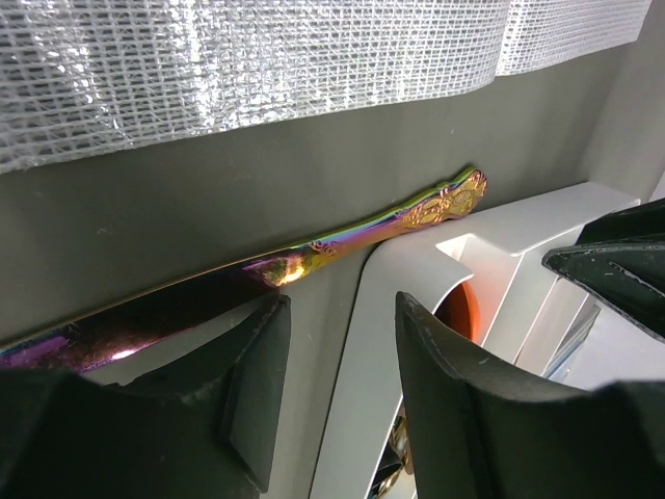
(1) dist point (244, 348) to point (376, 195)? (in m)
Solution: 0.082
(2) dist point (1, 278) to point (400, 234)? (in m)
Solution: 0.132
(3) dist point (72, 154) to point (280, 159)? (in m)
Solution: 0.051
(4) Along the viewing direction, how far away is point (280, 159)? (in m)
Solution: 0.117
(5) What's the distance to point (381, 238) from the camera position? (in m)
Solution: 0.164
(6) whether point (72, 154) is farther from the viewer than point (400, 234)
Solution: no
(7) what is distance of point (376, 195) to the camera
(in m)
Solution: 0.153
